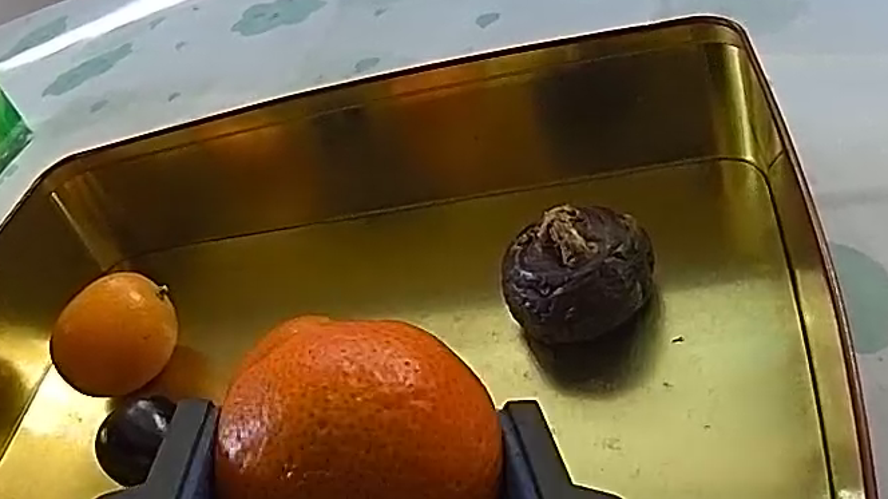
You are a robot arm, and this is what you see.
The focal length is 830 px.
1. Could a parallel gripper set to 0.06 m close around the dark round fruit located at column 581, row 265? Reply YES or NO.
YES
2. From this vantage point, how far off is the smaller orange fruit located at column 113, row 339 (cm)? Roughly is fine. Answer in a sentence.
The smaller orange fruit located at column 113, row 339 sits 23 cm from the camera.
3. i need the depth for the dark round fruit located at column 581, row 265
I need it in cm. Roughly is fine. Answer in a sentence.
Relative to the camera, the dark round fruit located at column 581, row 265 sits at a depth of 18 cm.
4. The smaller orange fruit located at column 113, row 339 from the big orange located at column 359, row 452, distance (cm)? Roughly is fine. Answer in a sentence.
The smaller orange fruit located at column 113, row 339 and the big orange located at column 359, row 452 sit about 15 cm from each other.
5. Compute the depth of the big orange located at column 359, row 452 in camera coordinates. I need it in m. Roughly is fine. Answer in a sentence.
Seen from the camera, the big orange located at column 359, row 452 lies at a depth of 0.10 m.
